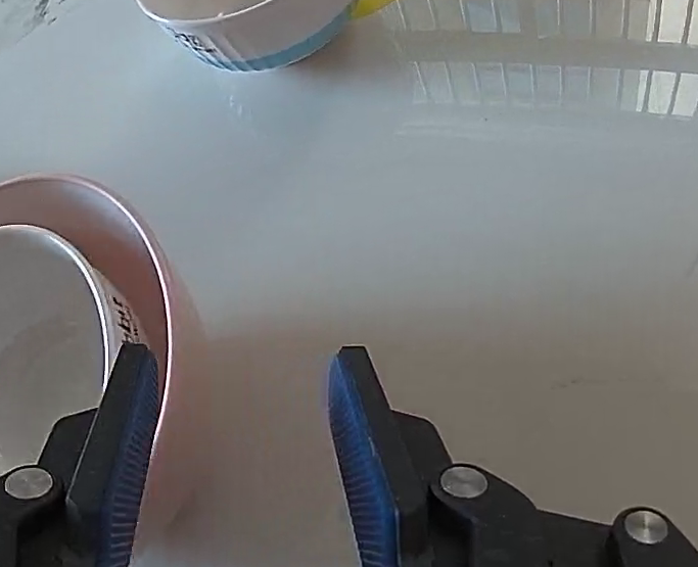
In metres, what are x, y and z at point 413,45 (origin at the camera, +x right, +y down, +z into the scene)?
(0.032, -0.109, 0.277)

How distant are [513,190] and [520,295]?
4.3cm

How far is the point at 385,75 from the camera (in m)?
0.275

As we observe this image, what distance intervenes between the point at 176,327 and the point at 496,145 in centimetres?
15.1

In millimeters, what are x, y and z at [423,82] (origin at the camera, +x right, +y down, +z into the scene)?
(35, -87, 268)

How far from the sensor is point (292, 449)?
0.726 feet

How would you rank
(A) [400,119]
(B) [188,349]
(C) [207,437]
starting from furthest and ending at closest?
(A) [400,119], (C) [207,437], (B) [188,349]

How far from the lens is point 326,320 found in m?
0.238

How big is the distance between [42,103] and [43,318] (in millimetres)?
184

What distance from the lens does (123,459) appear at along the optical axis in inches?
3.37

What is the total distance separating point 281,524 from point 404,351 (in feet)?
0.246

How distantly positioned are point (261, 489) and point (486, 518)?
155mm

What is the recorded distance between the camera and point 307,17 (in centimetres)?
24.5

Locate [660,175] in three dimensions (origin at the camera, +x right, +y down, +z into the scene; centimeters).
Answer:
(12.3, -3.8, 22.2)

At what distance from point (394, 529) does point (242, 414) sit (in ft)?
0.523

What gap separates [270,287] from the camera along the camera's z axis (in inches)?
9.80

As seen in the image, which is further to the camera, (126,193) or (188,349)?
(126,193)

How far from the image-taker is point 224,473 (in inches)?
8.82

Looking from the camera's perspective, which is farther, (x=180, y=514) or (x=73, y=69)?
(x=73, y=69)

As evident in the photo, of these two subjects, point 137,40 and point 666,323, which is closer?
point 666,323

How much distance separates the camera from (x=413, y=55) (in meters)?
0.276

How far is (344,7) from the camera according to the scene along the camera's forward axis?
10.12 inches

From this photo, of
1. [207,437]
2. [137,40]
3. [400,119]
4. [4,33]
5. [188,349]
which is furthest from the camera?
[4,33]
